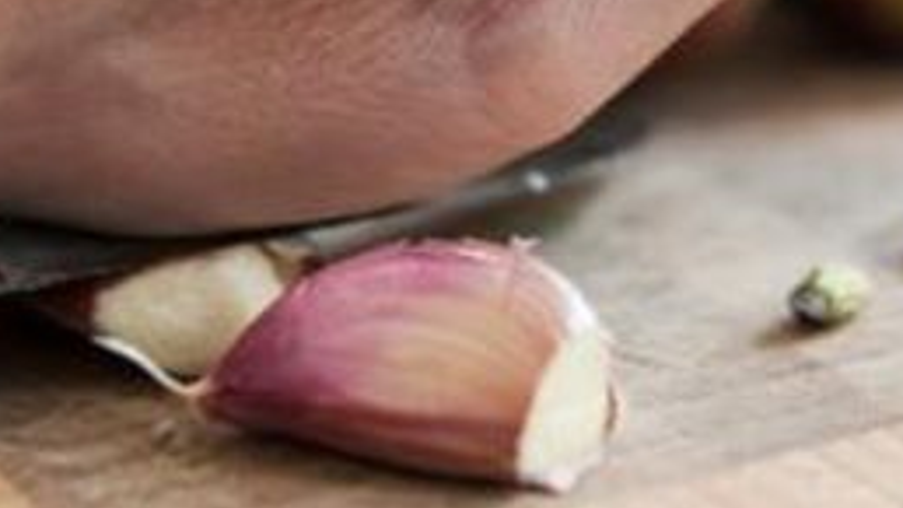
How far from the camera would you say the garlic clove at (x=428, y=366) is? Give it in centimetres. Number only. 38.8
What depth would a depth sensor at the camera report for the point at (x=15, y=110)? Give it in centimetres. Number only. 41.0
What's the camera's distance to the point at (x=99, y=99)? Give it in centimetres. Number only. 41.0
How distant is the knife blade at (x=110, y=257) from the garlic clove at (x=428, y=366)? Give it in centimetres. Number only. 4.1
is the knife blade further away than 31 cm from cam Yep.
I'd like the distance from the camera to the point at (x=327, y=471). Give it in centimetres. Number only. 38.9
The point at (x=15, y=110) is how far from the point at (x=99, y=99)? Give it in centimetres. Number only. 0.8
